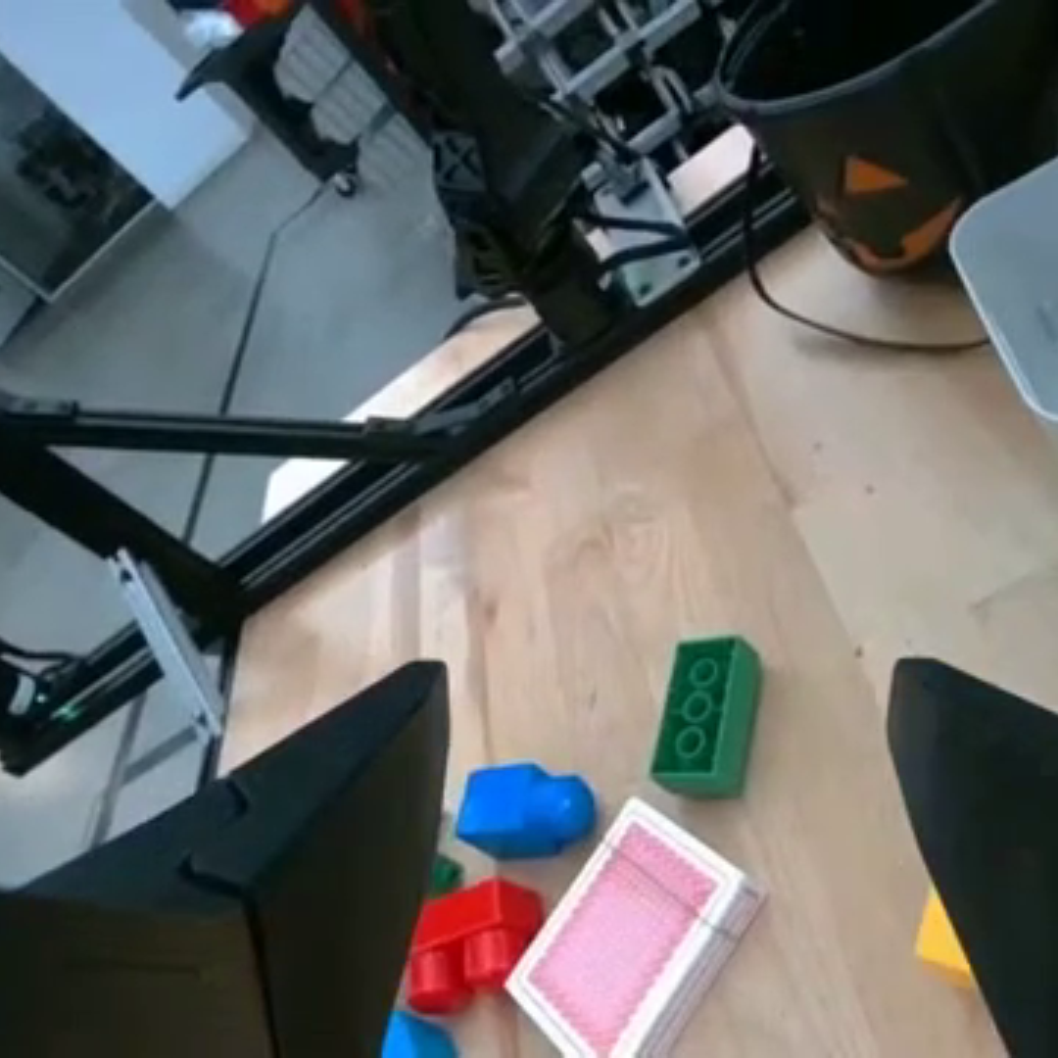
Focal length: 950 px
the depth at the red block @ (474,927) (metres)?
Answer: 0.386
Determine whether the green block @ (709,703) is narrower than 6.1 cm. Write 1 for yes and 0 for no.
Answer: 1
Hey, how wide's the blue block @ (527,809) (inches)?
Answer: 1.5
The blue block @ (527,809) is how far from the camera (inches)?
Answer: 16.0
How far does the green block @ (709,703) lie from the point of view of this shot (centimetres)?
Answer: 39.2
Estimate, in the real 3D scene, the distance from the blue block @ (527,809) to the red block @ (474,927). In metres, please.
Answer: 0.051
